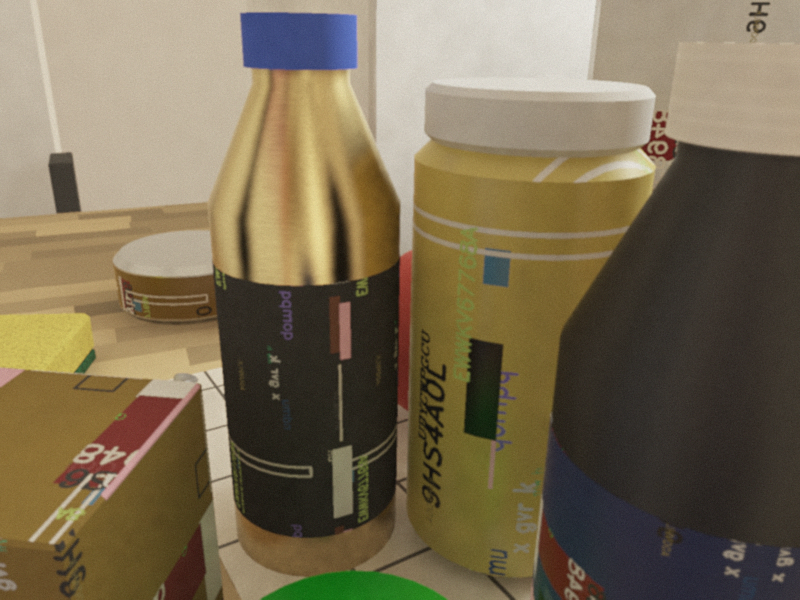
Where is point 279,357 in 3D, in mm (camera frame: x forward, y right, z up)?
(181, -32, -15)

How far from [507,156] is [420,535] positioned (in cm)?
12.4

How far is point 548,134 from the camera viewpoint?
157 millimetres

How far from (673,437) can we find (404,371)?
17.1 cm

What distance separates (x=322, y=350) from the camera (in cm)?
18.0

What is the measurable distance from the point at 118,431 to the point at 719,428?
4.66 inches

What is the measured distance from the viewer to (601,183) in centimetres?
16.0

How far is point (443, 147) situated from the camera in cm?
17.5

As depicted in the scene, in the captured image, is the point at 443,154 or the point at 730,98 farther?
the point at 443,154

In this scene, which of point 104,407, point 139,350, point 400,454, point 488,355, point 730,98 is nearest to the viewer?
point 730,98

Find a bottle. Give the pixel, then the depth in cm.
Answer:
(307, 303), 17.5 cm

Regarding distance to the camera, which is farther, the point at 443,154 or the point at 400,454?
the point at 400,454

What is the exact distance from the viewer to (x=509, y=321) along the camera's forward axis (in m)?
0.17

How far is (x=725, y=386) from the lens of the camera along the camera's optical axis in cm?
8.8

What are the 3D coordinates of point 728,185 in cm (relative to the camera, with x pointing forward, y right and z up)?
(9.1, 4.4, 1.5)

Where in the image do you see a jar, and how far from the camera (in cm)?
(506, 291), 16.9 cm

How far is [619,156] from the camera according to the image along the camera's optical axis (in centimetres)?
16.6

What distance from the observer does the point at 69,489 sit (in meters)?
0.13

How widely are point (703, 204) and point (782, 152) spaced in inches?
0.46
